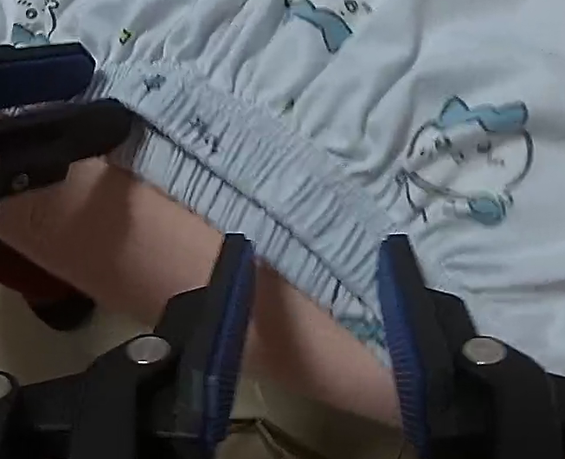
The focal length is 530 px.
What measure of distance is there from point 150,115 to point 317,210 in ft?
0.187

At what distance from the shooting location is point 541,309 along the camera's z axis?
12.9 centimetres

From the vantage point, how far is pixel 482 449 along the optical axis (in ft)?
0.219

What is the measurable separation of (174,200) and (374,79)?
0.068m

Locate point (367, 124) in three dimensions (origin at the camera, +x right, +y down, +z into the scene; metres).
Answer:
(0.023, -0.029, 0.144)

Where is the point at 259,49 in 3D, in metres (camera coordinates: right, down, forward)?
(-0.007, -0.054, 0.156)

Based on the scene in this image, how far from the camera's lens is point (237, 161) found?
14.7 centimetres

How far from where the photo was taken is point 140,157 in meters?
0.156

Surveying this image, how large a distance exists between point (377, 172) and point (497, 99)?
4.0cm

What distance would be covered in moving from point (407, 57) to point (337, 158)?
1.49 inches

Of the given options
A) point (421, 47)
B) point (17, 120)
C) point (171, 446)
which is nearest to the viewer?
point (171, 446)

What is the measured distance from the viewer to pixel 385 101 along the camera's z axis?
14.5 centimetres

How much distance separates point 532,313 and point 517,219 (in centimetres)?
2.6

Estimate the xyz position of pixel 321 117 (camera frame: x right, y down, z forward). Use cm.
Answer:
(1.1, -3.1, 14.6)

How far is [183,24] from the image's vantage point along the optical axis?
16.1 cm

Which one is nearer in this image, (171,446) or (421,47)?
(171,446)

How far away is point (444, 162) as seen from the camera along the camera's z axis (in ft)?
0.456

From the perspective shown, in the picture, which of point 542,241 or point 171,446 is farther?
point 542,241

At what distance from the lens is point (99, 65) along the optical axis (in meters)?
0.165

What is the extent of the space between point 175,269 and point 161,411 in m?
0.084

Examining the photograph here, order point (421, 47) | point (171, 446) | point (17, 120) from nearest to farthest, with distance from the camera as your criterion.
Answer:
point (171, 446), point (17, 120), point (421, 47)

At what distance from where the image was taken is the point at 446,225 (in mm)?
137

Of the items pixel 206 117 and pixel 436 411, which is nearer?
pixel 436 411
